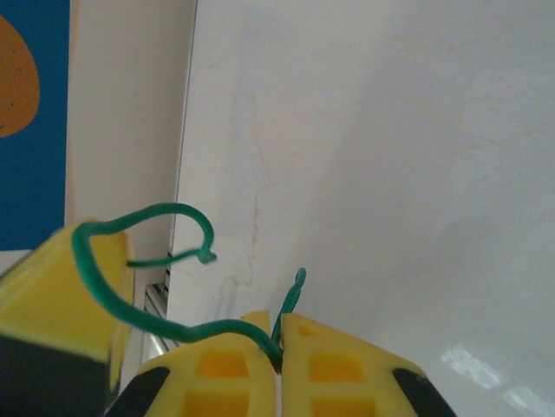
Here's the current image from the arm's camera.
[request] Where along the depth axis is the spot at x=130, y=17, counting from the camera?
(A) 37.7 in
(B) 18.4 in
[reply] B
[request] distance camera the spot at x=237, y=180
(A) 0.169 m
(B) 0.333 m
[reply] B
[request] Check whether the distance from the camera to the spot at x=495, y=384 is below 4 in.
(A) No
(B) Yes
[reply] A
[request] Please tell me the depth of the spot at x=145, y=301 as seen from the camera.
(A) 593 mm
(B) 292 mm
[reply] A
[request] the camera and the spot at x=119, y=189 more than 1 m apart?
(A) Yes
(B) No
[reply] B
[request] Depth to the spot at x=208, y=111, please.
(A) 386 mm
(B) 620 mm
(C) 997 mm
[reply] A
